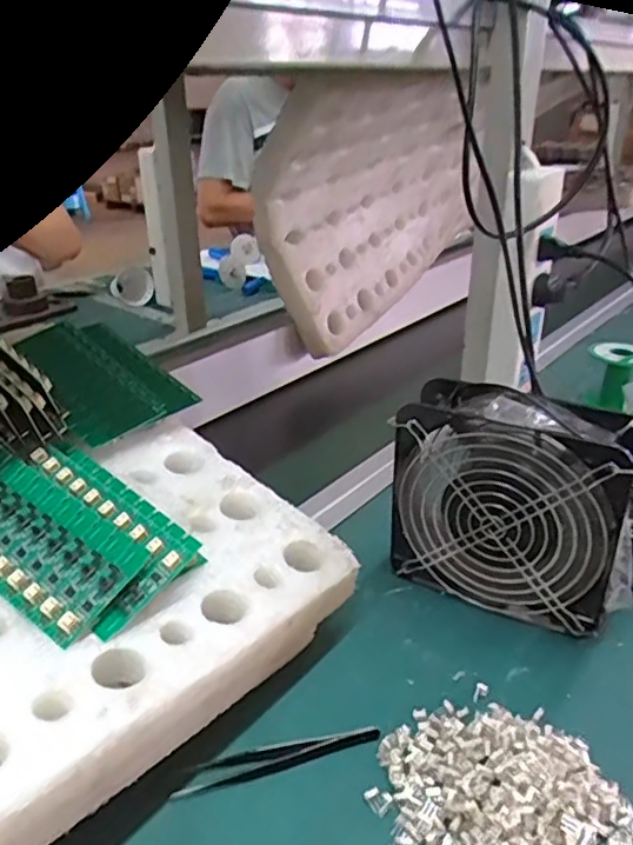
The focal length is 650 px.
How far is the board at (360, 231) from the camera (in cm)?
83.2
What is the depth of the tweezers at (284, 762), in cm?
36.8
